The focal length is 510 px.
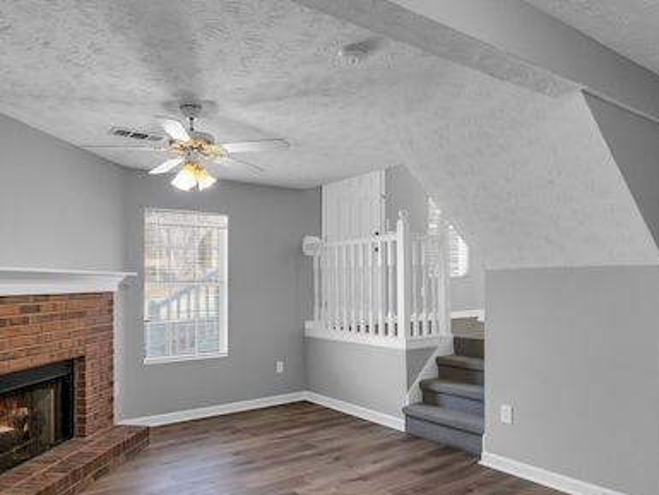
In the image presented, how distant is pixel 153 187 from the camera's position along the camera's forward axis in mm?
4694

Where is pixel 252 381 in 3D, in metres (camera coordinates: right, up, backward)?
(-0.83, -1.42, -5.27)

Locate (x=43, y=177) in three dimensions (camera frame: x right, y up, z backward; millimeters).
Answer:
(-2042, 495, -3531)

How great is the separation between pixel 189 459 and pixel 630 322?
3.07 meters

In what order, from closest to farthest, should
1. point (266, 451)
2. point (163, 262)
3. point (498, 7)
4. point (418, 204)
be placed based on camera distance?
point (498, 7), point (266, 451), point (163, 262), point (418, 204)

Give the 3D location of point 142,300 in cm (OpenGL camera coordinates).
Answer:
(-174, -50, -460)

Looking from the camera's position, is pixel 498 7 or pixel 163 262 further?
pixel 163 262

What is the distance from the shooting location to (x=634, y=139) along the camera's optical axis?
2878mm

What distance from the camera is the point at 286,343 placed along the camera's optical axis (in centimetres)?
557

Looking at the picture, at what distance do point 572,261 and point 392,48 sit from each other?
5.96 feet

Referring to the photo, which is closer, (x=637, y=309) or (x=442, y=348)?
(x=637, y=309)

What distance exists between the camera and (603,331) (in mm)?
3222

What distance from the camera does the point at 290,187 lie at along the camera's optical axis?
222 inches

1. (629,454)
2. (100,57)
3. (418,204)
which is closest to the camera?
(100,57)

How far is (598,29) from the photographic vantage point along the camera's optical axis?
2428 millimetres

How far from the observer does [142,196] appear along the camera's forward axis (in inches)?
183

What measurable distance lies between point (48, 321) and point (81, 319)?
1.26 feet

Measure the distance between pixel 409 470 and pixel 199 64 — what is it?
2.95m

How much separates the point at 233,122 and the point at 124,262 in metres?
1.85

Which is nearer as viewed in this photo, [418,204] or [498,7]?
[498,7]

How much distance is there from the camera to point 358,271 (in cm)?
510

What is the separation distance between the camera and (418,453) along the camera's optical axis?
3.95 metres

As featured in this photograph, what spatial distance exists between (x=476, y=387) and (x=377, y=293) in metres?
1.22
